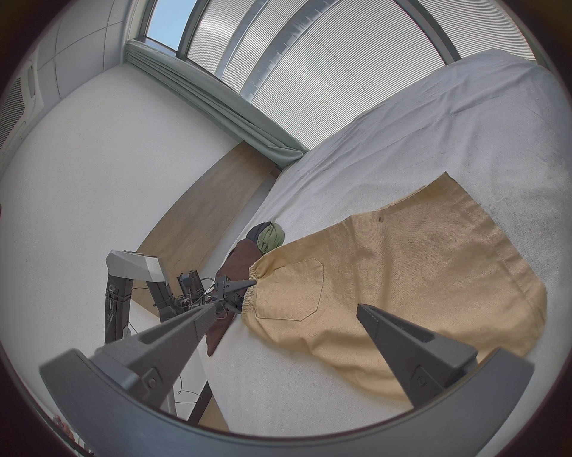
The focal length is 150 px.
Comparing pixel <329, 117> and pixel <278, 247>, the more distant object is pixel <329, 117>.
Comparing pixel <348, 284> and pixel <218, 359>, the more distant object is pixel <218, 359>.
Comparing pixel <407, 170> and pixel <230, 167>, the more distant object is pixel <230, 167>.
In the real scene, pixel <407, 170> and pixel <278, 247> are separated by 330 mm, point to point.
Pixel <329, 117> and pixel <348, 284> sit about 1212 mm from each other.
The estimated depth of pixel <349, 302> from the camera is 194 mm.
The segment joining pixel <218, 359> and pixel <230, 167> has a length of 1209 mm.
